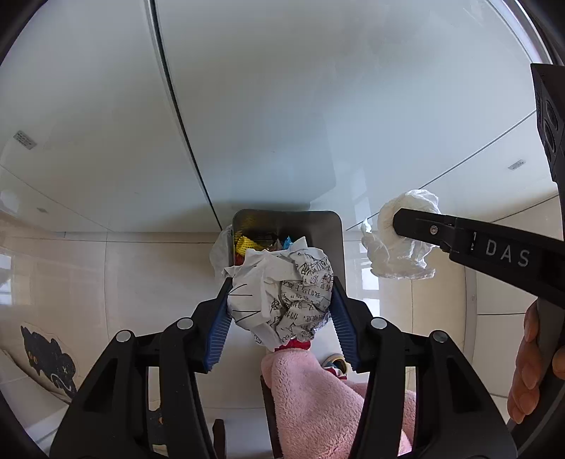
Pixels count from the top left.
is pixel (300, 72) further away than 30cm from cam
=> no
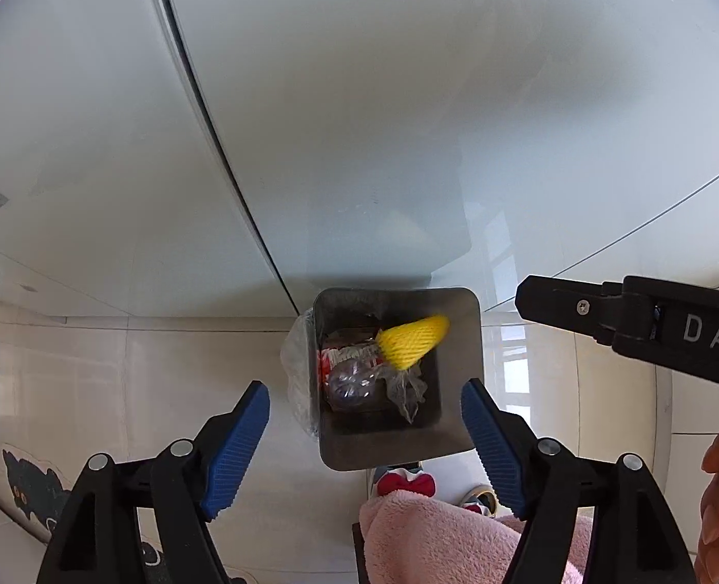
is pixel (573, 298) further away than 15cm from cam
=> no
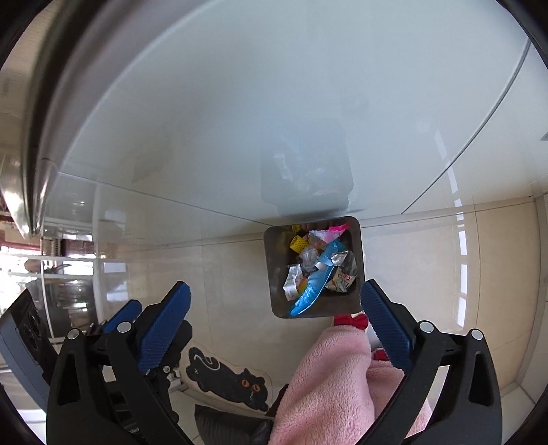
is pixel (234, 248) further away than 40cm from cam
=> yes
